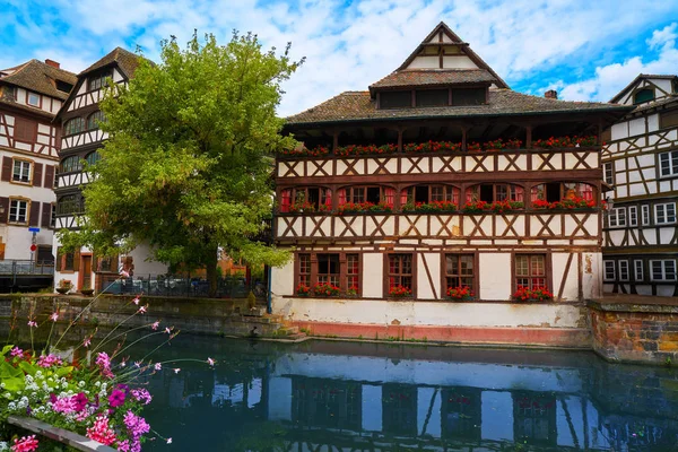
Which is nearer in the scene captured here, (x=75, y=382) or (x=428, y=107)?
(x=75, y=382)

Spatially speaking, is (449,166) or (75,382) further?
(449,166)

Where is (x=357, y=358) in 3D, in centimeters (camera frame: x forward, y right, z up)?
(1412, 59, -422)

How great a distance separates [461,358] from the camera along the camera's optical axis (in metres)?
14.2

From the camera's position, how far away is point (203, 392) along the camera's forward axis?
1019 centimetres

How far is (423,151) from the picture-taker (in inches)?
682

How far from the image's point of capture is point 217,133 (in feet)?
53.7

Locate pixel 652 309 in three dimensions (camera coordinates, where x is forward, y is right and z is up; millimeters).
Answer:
(13180, 9297, -2463)

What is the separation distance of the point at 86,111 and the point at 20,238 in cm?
1027

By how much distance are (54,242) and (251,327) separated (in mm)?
17861

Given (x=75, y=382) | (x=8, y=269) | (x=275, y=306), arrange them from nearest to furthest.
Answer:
(x=75, y=382), (x=275, y=306), (x=8, y=269)

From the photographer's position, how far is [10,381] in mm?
3922

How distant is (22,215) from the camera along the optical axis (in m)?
29.9

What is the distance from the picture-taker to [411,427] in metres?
8.29

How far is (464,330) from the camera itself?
16359 mm

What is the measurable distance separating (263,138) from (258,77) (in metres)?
2.47

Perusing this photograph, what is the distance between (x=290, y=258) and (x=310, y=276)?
1.07m

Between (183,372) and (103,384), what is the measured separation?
8.36 metres

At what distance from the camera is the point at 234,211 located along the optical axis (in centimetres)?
1513

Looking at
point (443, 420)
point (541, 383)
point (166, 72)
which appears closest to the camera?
point (443, 420)

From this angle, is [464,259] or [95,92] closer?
[464,259]

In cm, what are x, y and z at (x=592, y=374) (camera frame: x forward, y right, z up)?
(1226, 700, -410)

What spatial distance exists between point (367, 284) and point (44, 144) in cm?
2692
